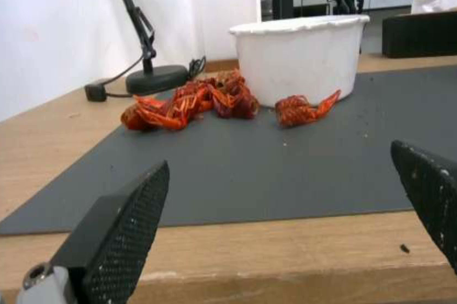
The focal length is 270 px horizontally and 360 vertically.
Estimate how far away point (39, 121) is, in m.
0.480
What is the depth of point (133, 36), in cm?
76.2
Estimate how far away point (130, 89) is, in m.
0.593
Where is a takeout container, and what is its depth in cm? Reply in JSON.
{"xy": [306, 56], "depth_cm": 35.8}
